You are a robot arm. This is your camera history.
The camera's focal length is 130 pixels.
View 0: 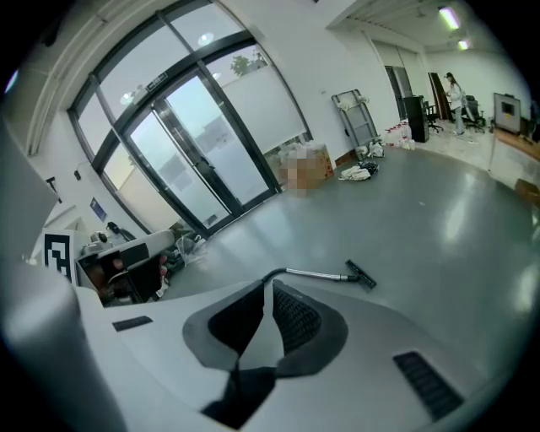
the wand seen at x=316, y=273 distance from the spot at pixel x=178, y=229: 7.8 ft
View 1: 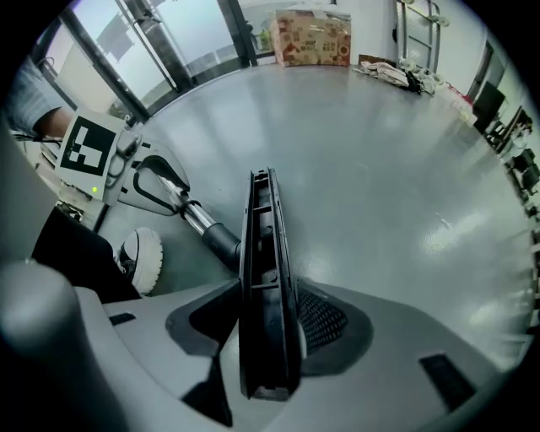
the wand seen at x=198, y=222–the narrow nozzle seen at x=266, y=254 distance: 0.4 ft
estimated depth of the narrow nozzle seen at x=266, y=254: 0.4 ft
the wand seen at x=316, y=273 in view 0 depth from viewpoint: 2.8 ft
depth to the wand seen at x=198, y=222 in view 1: 0.6 ft
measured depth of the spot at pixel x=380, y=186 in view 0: 3.7 ft
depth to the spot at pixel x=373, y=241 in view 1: 0.5 ft
